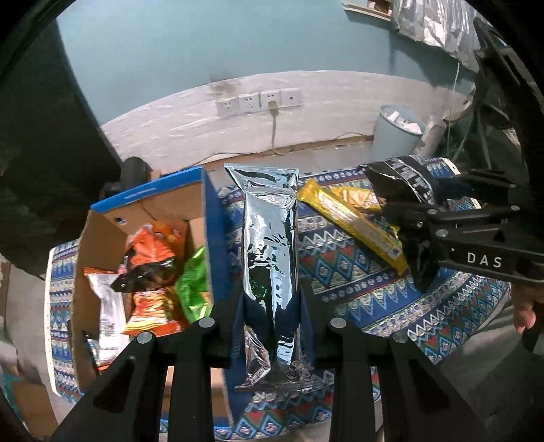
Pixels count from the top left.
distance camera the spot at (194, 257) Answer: About 10.2 inches
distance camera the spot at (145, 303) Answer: About 8.3 inches
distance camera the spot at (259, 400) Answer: About 8.1 inches
